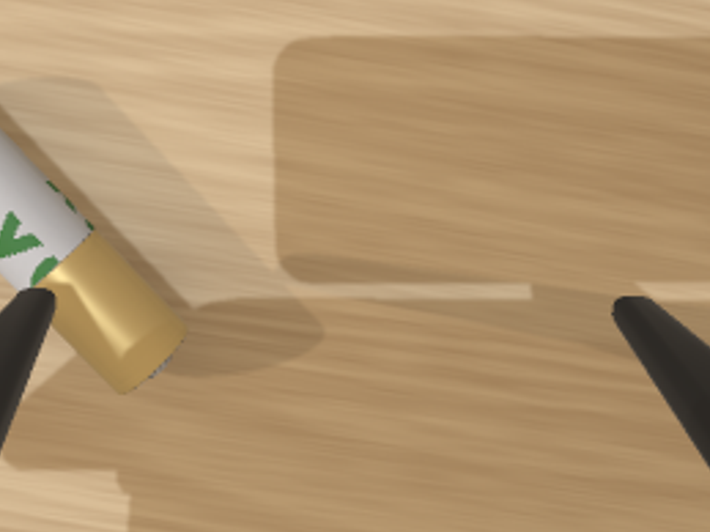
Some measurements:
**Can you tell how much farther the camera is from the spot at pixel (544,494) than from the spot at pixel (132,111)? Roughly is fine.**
approximately 0.02 m

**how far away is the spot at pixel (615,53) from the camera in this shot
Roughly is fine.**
approximately 0.15 m

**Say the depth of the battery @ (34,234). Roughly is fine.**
approximately 0.13 m

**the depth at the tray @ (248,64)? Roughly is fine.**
approximately 0.14 m

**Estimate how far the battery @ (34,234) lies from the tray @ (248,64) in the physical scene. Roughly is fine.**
approximately 0.04 m

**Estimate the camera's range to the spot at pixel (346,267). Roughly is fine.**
approximately 0.15 m

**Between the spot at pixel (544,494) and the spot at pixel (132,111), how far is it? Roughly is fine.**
approximately 0.09 m

